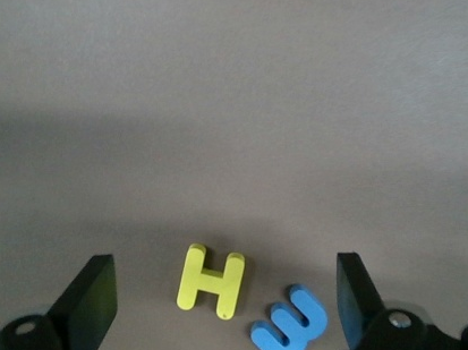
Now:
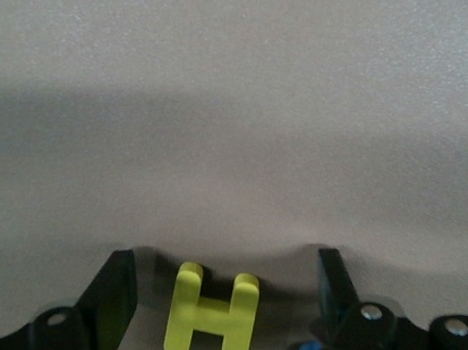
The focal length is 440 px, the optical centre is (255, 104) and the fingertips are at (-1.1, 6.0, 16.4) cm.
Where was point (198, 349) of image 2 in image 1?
[201, 302]
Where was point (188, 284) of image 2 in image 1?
[195, 258]
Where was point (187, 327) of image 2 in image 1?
[193, 288]
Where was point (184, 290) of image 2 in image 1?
[192, 262]
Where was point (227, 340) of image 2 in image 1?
[221, 298]
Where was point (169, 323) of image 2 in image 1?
[181, 284]
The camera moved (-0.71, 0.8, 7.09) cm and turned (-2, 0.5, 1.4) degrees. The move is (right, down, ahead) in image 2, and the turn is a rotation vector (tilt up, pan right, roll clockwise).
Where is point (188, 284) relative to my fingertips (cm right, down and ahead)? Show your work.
Same point in image 1: (195, 258)
Lens distortion: small
Without the rotation = (195, 258) rotated by (2, -0.5, -1.4) degrees = (195, 243)
Parallax in y = 243 - 284 = -41 px
Pixels from centre = 243 - 104 = 139 px
Depth = (focal length * move down - pixels from centre * move ahead) / parallax = (440 * 0.8 - 139 * 7.09) / (-41) = (352 - 985.51) / (-41) = -633.51 / (-41) = 15.5 cm
Right of the camera = (x - centre x) * depth / focal length = (188 - 255) * 15.5 / 440 = -2.4 cm
Down from the camera = (y - centre y) * depth / focal length = (284 - 104) * 15.5 / 440 = 6.3 cm
Offset = (right, down, depth) - fingertips = (-2.4, 6.3, 15.5) - (-1.1, 6.0, 16.4) = (-1.3, 0.3, -0.9) cm
Between the fingers? yes
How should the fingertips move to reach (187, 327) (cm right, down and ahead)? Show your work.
Same point in image 1: (193, 288)
Lens distortion: small
Without the rotation = (193, 288) rotated by (2, -0.5, -1.4) degrees = (194, 272)
Parallax in y = 272 - 327 = -55 px
Pixels from centre = 272 - 104 = 168 px
Depth = (focal length * move down - pixels from centre * move ahead) / parallax = (440 * 0.8 - 168 * 7.09) / (-55) = (352 - 1191.12) / (-55) = -839.12 / (-55) = 15.3 cm
Right of the camera = (x - centre x) * depth / focal length = (187 - 255) * 15.3 / 440 = -2.4 cm
Down from the camera = (y - centre y) * depth / focal length = (327 - 104) * 15.3 / 440 = 7.8 cm
Offset = (right, down, depth) - fingertips = (-2.4, 7.8, 15.3) - (-1.1, 6.0, 16.4) = (-1.3, 1.8, -1.1) cm
Between the fingers? maybe
